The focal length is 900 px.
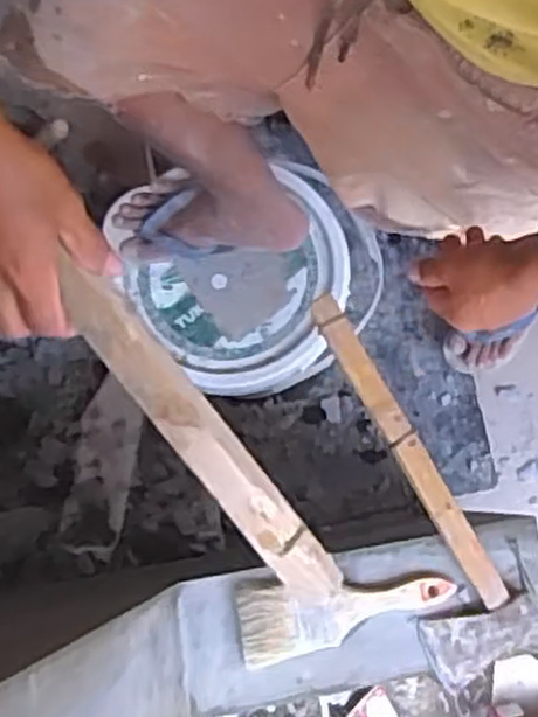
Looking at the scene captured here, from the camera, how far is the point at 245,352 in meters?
1.124

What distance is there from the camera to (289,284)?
1.143 meters

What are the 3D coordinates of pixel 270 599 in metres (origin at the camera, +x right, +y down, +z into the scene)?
(0.005, 0.221, 0.866)

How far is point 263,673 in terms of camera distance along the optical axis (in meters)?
0.859

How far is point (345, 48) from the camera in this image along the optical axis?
626 millimetres

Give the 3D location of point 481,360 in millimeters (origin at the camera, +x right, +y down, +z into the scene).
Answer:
(323, 1, 1336)

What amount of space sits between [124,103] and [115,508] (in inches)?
29.86

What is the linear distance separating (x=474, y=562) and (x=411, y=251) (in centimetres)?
69.7

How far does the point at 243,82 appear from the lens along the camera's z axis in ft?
2.265

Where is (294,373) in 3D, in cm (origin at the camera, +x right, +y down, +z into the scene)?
(3.4, 1.5, 113.3)

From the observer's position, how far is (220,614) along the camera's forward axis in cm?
88.6

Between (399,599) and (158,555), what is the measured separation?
23.75 inches

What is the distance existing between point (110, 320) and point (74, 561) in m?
0.897

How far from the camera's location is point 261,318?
3.725 ft

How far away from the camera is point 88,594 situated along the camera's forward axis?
137.7 centimetres

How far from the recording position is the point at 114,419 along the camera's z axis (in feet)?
4.531
